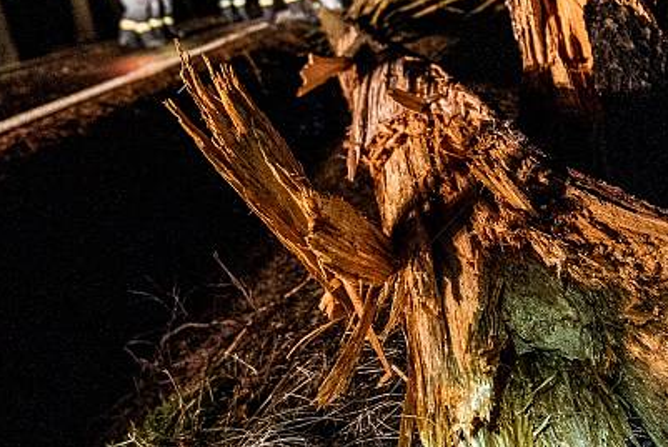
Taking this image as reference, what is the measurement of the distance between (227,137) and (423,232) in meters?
0.69

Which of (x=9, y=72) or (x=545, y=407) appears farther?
(x=9, y=72)

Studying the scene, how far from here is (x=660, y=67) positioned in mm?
2333

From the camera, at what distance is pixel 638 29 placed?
2363 millimetres

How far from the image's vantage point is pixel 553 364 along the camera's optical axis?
1.84 metres

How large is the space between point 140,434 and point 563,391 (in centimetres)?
223

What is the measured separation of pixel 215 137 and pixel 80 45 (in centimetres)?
1031

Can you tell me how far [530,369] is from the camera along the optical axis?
1.86 m

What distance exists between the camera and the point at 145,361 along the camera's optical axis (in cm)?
401

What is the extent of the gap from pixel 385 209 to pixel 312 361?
70cm

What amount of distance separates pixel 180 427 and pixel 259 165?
62.3 inches

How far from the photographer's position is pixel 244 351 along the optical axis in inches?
133

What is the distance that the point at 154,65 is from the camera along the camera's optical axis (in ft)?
24.6

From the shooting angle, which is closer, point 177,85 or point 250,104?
point 250,104

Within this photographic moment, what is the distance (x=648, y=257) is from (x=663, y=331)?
0.19 m

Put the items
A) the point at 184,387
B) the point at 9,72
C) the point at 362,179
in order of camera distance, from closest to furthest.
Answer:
1. the point at 184,387
2. the point at 362,179
3. the point at 9,72

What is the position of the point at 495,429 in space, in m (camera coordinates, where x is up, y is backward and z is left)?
(-0.55, -1.79, -0.44)

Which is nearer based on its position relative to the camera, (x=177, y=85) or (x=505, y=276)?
(x=505, y=276)

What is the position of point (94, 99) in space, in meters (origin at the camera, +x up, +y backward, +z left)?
(1.12, -6.31, 2.08)

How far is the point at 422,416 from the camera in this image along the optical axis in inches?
76.3

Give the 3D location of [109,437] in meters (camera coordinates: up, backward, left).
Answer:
(-1.11, -3.84, 1.14)

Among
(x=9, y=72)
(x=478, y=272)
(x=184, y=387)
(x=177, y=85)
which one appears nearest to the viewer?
(x=478, y=272)

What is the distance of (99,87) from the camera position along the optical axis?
6.80 m
